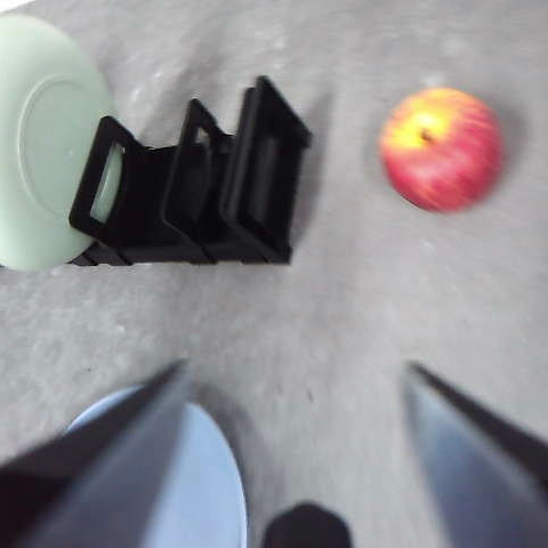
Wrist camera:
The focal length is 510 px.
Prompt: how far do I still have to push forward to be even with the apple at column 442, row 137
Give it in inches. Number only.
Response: 7.6

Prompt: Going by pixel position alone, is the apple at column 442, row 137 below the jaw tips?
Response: no

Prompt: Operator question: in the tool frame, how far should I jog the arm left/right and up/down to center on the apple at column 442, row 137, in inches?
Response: right by 3.3 / up by 1.5

